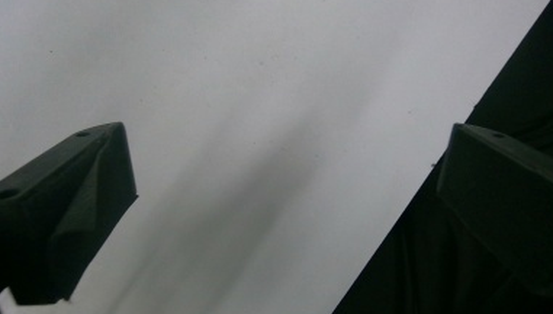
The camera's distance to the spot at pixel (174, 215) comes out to 14 centimetres.
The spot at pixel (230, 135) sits 14 centimetres from the camera.
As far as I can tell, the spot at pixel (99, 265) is 13 centimetres from the camera.
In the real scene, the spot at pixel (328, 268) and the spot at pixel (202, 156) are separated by 8 centimetres, point to point.
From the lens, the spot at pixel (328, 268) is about 15 centimetres away.
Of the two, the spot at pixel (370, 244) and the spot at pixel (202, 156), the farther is the spot at pixel (370, 244).
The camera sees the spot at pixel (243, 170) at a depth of 14 centimetres.
